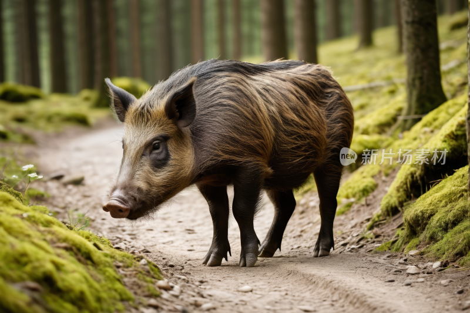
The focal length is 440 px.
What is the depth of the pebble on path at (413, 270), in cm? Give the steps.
Edge pixels: (406, 270), (420, 270)
True size ≈ 13.2 cm
Size in pixels = 420 - 406 = 14 px
Depth = focal length * true size / size in pixels = 440 * 13.2 / 14 = 414.9 cm
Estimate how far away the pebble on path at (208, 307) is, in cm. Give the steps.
Edge pixels: (200, 308), (214, 305)
True size ≈ 10.1 cm
Size in pixels = sqrt((214 - 200)^2 + (308 - 305)^2) = 14 px
Depth = focal length * true size / size in pixels = 440 * 10.1 / 14 = 317.4 cm
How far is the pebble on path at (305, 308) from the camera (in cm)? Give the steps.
Edge pixels: (298, 308), (314, 308)
True size ≈ 11.4 cm
Size in pixels = 314 - 298 = 16 px
Depth = focal length * true size / size in pixels = 440 * 11.4 / 16 = 313.5 cm
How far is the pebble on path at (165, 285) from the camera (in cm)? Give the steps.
Edge pixels: (155, 282), (172, 287)
True size ≈ 12.8 cm
Size in pixels = sqrt((172 - 155)^2 + (287 - 282)^2) = 18 px
Depth = focal length * true size / size in pixels = 440 * 12.8 / 18 = 312.9 cm
